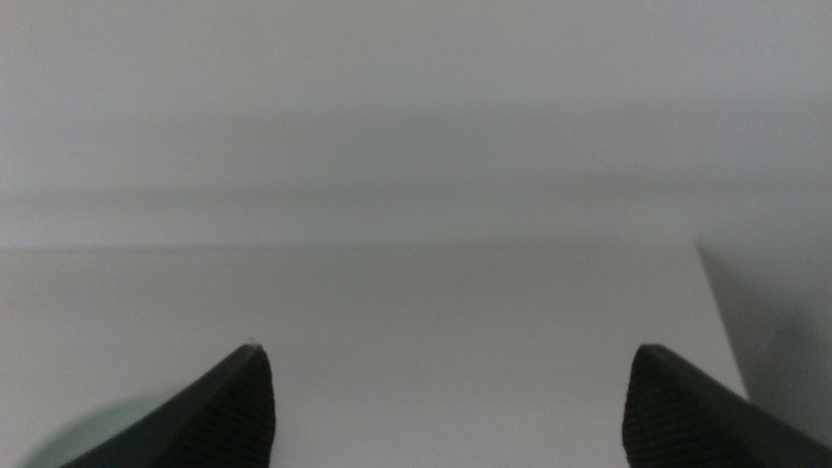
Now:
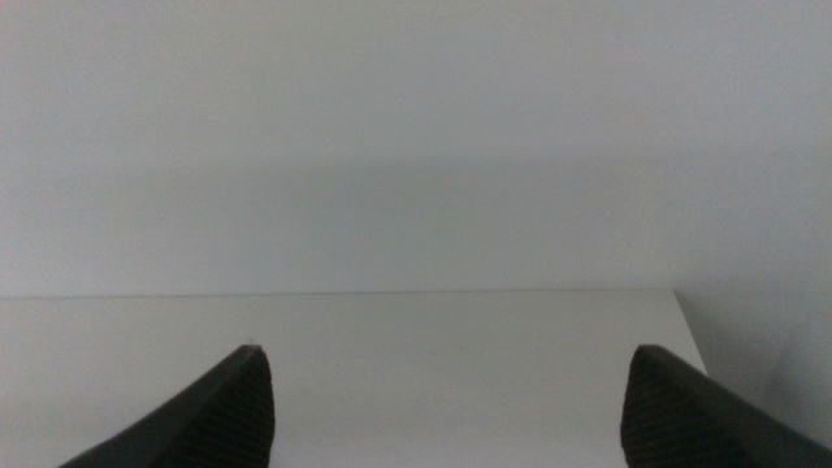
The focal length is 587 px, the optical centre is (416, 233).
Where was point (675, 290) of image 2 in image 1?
[696, 240]
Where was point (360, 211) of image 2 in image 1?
[364, 163]
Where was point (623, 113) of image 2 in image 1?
[651, 55]
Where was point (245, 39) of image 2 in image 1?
out of view
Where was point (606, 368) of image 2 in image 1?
[622, 326]
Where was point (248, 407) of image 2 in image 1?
on the gripper
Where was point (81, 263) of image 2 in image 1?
[76, 219]
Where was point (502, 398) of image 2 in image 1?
[515, 359]
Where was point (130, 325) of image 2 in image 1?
[131, 285]
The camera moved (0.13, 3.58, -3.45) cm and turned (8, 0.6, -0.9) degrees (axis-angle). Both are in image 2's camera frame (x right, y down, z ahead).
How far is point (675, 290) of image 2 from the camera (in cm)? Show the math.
Match in image 1: (696, 240)
Lens distortion: small
Corrected for the turn = (696, 240) rotated by (-8, -0.6, 0.9) degrees = (691, 327)
Shift in y = 327 − 290 = 37 px
Pixels from centre = 327 − 233 = 94 px
Depth = (focal length × move down − pixels from centre × move ahead) / shift = (587 × 3.58 − 94 × (-3.45)) / 37 = (2101.46 − (-324.3)) / 37 = 2425.76 / 37 = 65.6 cm
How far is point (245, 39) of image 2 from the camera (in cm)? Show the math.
Match in image 1: out of view, so can't triangulate
Depth by eye ≈ 52.4 cm
